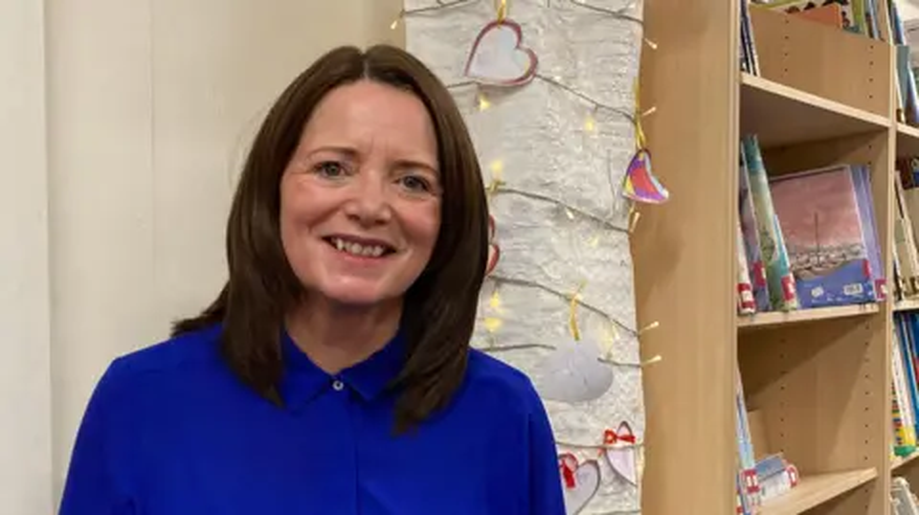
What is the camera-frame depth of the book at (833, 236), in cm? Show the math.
Opposite edges: (817, 169), (840, 305)
Physical span across the view ≈ 27.8 cm
Apparent span = √((840 - 817)² + (305 - 169)²) = 138 px
Focal length ≈ 940 px
Depth = focal length · physical span / apparent span = 940 · 27.8 / 138 = 189.4 cm
